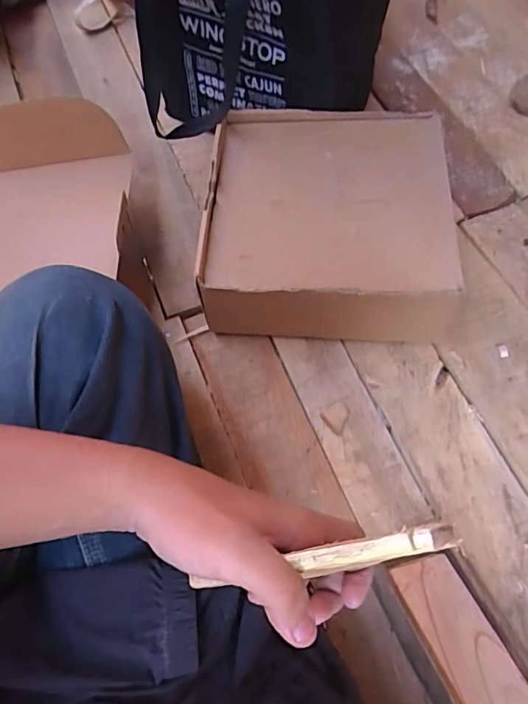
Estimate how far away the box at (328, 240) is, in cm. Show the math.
Endpoints: (198, 233), (457, 233)
True span ≈ 30.0 cm
Span in the image = 457 − 198 = 259 px
Focal length ≈ 500 px
Depth = focal length × true span / span in the image = 500 × 30.0 / 259 = 57.9 cm
